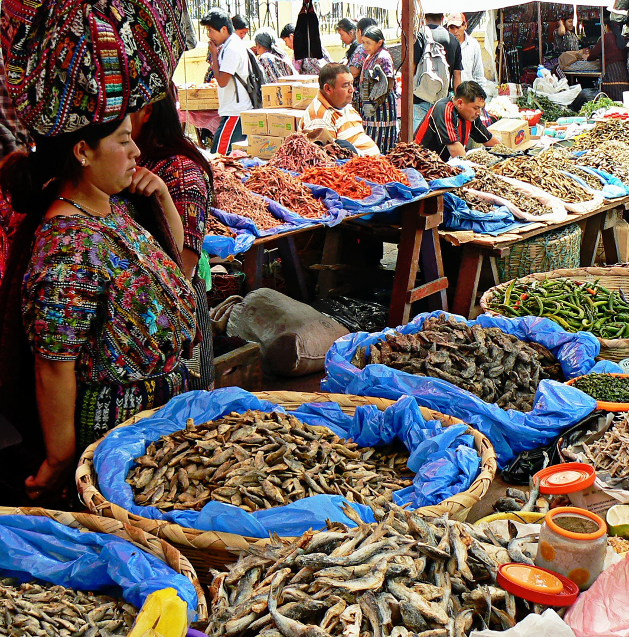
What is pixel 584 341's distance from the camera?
346 centimetres

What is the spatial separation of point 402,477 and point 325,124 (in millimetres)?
4336

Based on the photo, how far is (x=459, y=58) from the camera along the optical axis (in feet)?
31.9

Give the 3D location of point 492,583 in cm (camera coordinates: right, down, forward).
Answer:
(43, 65, 173)

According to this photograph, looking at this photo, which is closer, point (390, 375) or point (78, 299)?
point (78, 299)

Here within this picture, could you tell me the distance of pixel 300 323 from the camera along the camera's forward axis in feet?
15.3

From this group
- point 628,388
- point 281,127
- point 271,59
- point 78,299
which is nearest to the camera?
point 78,299

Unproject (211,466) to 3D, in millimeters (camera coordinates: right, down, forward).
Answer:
(-336, 483, 2312)

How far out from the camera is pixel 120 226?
7.80ft

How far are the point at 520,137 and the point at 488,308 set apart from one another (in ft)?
18.2

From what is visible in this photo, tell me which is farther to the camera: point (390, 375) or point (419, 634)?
point (390, 375)

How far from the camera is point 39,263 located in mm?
2188

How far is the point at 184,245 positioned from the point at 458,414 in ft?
4.32

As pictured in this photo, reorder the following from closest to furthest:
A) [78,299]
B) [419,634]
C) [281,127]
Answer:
1. [419,634]
2. [78,299]
3. [281,127]

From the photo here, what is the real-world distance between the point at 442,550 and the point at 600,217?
542cm

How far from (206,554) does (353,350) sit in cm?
164

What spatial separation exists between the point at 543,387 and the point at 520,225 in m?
2.72

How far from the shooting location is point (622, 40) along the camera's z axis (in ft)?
44.4

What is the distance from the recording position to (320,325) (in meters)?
4.71

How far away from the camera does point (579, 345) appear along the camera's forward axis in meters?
3.43

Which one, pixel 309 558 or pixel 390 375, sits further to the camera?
pixel 390 375

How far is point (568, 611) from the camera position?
5.42 feet

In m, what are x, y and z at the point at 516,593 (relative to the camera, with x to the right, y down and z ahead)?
(0.47, 0.64, 1.65)
